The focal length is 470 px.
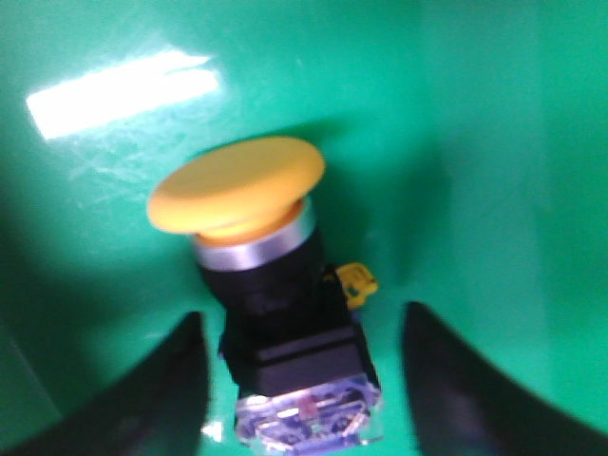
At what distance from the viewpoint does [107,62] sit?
10.9 centimetres

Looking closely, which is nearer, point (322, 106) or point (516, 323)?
point (322, 106)

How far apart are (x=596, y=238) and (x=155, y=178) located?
0.126 metres

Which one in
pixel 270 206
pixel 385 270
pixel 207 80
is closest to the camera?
pixel 270 206

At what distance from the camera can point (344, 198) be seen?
0.126 meters

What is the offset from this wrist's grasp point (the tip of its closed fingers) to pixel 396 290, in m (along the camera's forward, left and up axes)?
(0.021, -0.025, 0.010)

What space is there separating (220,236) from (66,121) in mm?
51

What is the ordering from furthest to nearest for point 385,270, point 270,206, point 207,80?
1. point 385,270
2. point 207,80
3. point 270,206

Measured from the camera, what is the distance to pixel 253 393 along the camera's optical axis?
108mm

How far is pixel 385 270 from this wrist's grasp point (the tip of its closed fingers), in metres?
0.033

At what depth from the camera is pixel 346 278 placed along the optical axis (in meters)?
0.128

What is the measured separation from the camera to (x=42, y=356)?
13.4cm

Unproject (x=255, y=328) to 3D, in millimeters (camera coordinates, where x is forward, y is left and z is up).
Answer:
(104, 10, -25)

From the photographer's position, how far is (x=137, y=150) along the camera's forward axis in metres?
0.117

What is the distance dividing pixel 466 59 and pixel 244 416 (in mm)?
101

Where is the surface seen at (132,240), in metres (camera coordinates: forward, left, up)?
(0.125, 0.045, -0.006)

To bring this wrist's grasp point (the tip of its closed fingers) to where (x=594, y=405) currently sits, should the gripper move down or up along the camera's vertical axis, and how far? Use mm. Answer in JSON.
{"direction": "down", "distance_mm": 32}

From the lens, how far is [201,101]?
0.373ft

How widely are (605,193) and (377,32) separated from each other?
0.265 feet

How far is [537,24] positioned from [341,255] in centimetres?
7.6

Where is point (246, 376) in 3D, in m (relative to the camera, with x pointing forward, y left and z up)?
(0.107, 0.012, -0.036)

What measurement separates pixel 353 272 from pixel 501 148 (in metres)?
0.051

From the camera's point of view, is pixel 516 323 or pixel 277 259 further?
pixel 516 323

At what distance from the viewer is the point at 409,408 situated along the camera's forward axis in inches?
4.34

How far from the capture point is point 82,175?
118 millimetres

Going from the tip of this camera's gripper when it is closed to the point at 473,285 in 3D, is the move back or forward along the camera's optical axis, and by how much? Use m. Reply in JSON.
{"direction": "forward", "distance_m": 0.023}

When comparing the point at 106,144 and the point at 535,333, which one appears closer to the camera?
the point at 106,144
